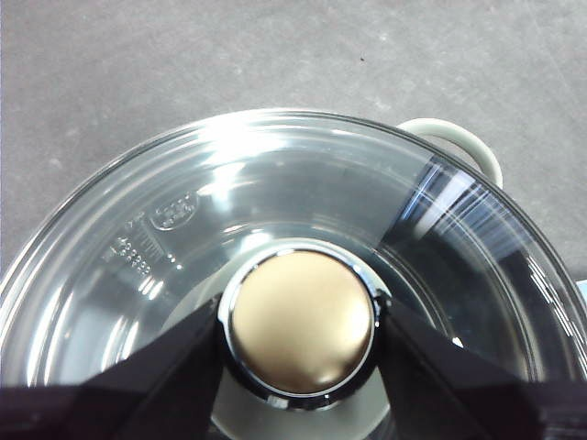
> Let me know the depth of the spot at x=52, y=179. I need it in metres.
0.345 metres
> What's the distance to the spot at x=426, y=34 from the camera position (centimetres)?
43.7 centimetres
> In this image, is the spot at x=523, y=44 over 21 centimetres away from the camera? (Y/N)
Y
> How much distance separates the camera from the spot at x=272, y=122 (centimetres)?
20.8 centimetres
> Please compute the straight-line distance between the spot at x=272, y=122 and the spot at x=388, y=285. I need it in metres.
0.102 metres
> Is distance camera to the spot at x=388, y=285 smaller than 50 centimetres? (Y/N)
Y
